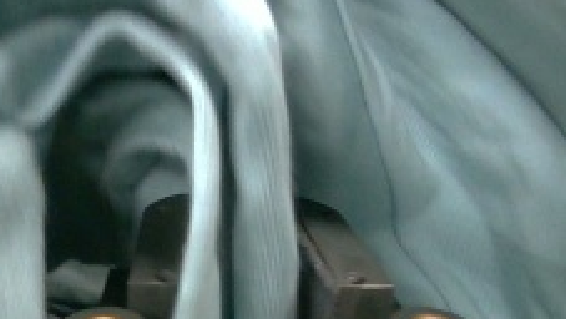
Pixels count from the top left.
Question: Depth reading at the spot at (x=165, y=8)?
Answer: 8.1 cm

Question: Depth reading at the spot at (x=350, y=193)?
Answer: 10.2 cm

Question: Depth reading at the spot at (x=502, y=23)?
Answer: 11.2 cm

